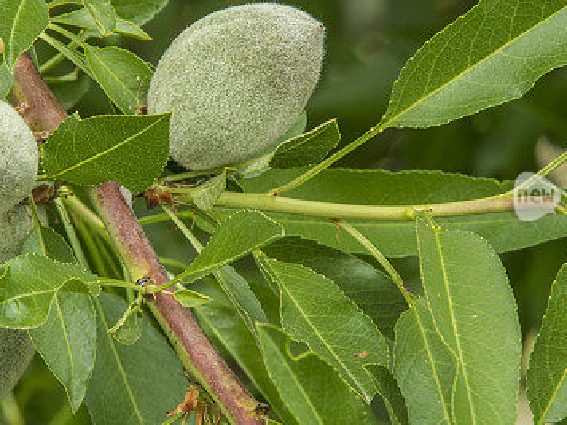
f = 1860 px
> Quick check: width of the pale green unripe almond @ column 236, row 81 (centimetres)? Leave out the unit.
2.6
> Tell me how long the leaf stem @ column 330, row 158 is, end to end. (in centimetres) Leave out the unit.
2.4
> Guess how far the pale green unripe almond @ column 236, row 81 is from the lens. (in centimetres) Leave out the unit.
34.0
